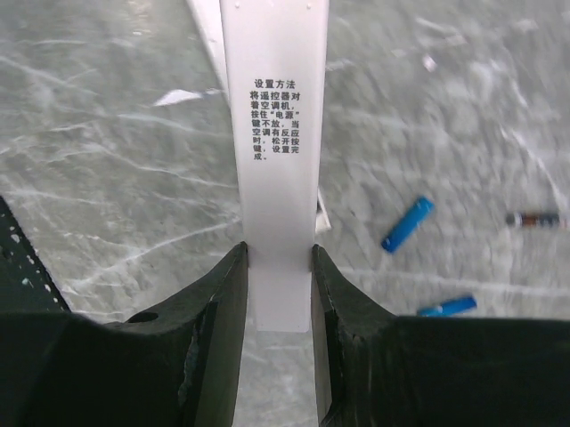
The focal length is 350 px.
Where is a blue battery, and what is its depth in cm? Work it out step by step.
Location: (419, 213)
Opposite edges: (385, 250), (428, 200)
Size in pixels = √((428 − 385)² + (250 − 200)²) = 66 px
Real size ≈ 4.2 cm
Distance from the camera = focal length × real size ÷ size in pixels = 350 × 4.2 ÷ 66 = 22.3 cm
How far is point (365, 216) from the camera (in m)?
0.231
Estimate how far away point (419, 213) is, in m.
0.224
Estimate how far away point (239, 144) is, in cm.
11.6
